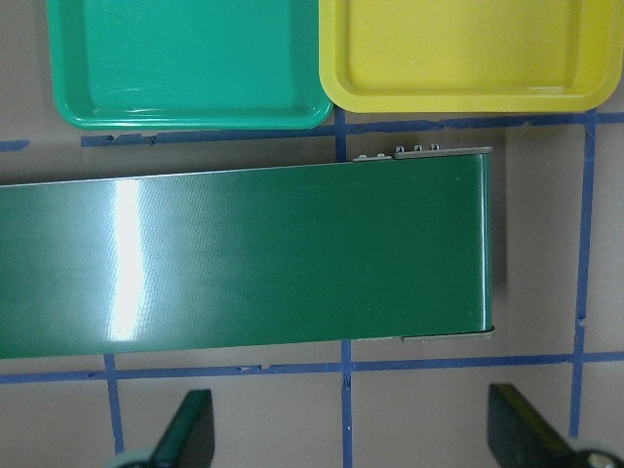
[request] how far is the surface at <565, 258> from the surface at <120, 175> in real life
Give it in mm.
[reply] 442 mm.
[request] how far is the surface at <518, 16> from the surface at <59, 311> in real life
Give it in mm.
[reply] 480 mm.
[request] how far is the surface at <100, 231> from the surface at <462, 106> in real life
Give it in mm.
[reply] 326 mm.
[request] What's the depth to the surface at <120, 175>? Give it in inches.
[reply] 17.3 in.
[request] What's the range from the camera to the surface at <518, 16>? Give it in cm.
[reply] 40.8 cm.
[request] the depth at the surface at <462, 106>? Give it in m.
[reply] 0.396 m.
